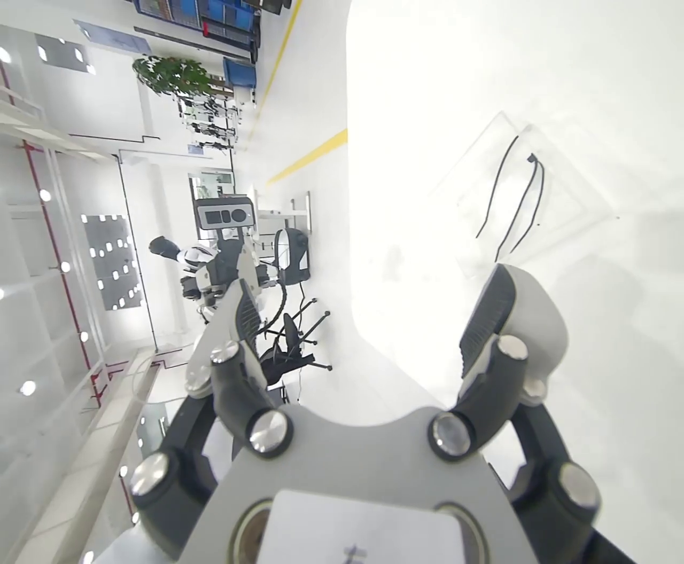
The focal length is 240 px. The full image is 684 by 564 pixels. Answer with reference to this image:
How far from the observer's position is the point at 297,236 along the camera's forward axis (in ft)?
9.52

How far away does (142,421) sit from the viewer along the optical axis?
5.14 meters

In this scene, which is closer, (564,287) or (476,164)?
(564,287)

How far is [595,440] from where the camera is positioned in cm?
17.0

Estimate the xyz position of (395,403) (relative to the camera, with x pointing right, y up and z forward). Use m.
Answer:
(0.226, -0.959, 1.627)

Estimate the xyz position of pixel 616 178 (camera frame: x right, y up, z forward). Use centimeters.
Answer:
(15.9, 5.4, 14.9)

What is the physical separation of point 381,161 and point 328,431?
14.31 inches

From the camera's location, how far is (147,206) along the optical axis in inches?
213.36

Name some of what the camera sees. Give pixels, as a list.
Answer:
- clear plastic sheet [558,181]

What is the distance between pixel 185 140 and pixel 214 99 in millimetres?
1447

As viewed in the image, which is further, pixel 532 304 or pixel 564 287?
pixel 564 287

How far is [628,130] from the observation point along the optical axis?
5.60 inches

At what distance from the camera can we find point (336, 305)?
2351mm

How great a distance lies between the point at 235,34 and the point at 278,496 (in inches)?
217.44

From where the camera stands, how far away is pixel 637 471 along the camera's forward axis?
15.2 cm

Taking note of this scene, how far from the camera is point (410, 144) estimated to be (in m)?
0.30

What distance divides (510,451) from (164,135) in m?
7.55
